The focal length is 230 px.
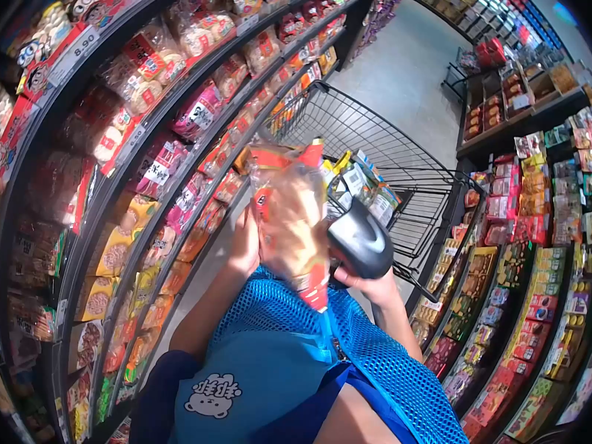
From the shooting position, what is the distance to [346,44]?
1282mm

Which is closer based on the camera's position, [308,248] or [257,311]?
[308,248]

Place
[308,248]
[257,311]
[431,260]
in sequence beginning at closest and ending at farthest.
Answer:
[308,248], [257,311], [431,260]

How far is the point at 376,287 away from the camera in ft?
0.917

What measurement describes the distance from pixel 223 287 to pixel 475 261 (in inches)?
56.47

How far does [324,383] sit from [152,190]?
615 millimetres

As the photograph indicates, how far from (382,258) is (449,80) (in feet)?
8.364

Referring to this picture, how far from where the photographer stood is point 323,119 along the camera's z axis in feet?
3.248

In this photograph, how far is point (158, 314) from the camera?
1004mm

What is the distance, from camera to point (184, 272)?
1.141m

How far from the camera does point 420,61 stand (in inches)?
65.53

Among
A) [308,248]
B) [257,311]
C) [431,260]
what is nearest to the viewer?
[308,248]

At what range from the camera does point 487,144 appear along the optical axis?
1.250m

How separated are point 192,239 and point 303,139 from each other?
2.520ft

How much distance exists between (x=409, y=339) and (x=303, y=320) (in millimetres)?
211

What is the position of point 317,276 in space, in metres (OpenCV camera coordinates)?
(0.028, 0.072, 0.292)

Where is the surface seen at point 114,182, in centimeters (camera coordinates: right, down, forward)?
(-38.1, -8.3, 35.8)

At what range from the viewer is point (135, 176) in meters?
0.460

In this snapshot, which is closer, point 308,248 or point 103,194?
point 308,248

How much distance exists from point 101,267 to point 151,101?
45.5cm

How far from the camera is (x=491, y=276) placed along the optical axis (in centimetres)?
88.8

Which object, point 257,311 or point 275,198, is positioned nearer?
point 275,198

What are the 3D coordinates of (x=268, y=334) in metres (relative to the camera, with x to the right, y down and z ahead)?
(-0.034, 0.142, 0.260)
